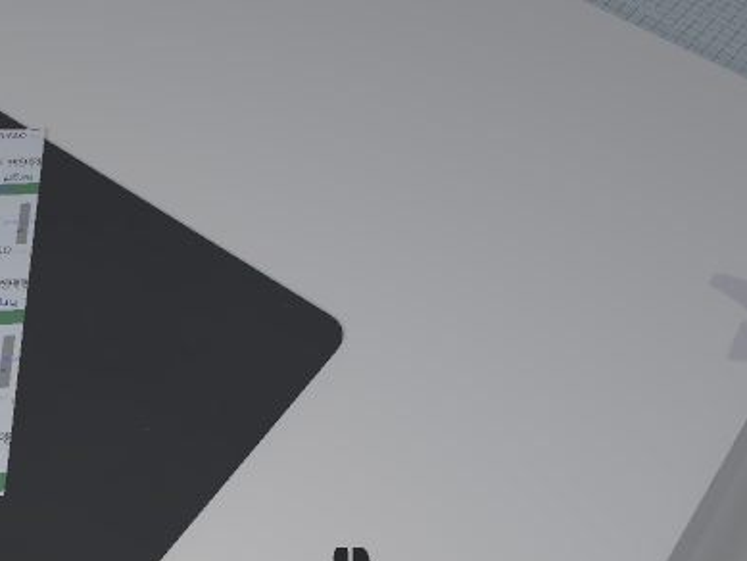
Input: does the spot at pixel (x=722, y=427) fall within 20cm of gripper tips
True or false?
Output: False
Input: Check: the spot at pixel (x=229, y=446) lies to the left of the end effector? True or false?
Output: True
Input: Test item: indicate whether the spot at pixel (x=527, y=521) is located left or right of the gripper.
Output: Right
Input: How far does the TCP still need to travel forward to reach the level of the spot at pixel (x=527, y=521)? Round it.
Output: ~21cm
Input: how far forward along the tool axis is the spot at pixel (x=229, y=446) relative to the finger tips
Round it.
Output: ~24cm
